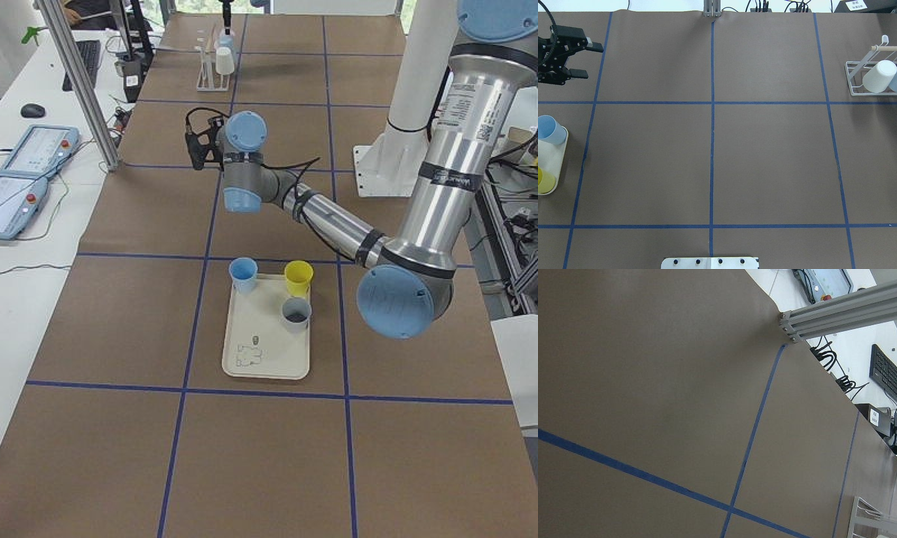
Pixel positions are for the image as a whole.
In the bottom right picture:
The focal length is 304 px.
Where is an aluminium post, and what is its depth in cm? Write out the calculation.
Position in the image: (845, 308)
Edge pixels: (867, 289), (877, 323)
Apparent size = sqrt((877 - 867)**2 + (323 - 289)**2) = 35 px
Actual size ~ 6.2 cm
Distance = focal length * actual size / apparent size = 304 * 6.2 / 35 = 53.9 cm
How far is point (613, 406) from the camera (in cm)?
37.7
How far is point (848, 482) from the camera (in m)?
0.855
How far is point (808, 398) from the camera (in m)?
0.706
